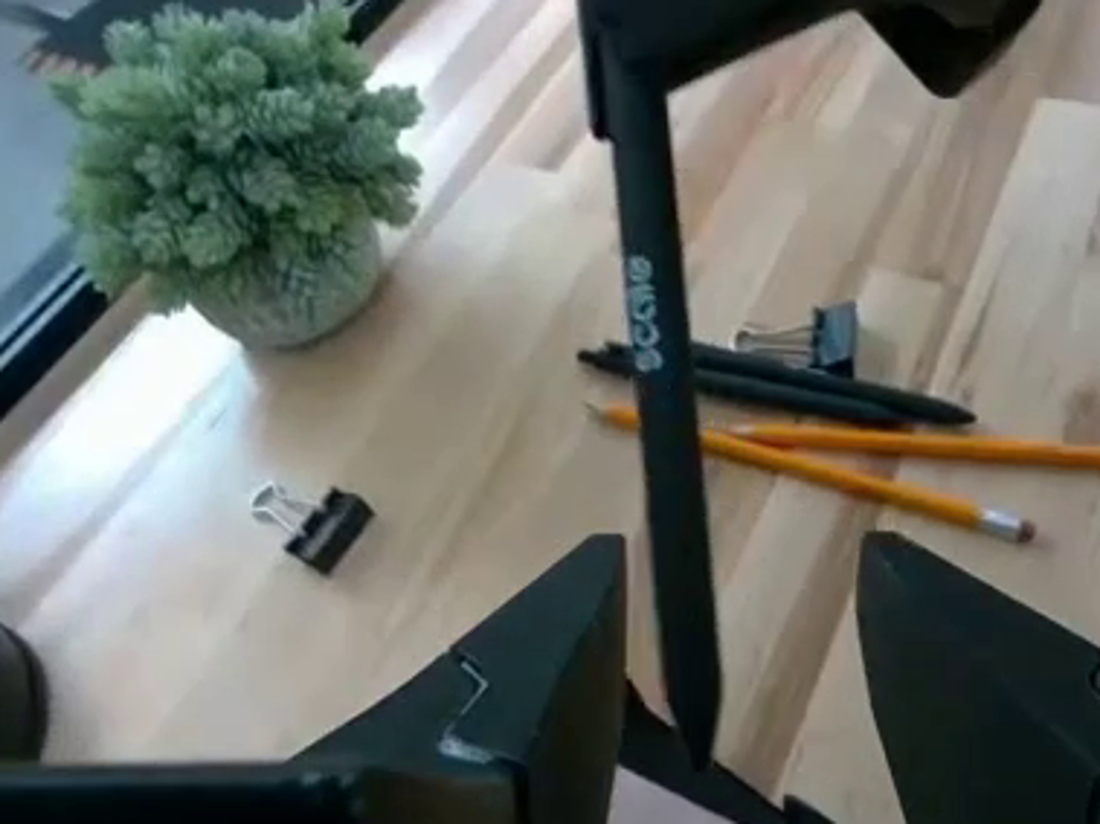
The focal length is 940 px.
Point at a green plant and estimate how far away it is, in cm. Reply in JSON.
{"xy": [239, 161], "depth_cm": 36.5}
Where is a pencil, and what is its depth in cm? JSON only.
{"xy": [729, 445], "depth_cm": 38.9}
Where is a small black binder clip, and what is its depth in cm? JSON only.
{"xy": [323, 526], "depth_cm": 38.5}
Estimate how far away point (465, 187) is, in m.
0.506
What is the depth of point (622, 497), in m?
0.386
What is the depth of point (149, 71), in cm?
36.1
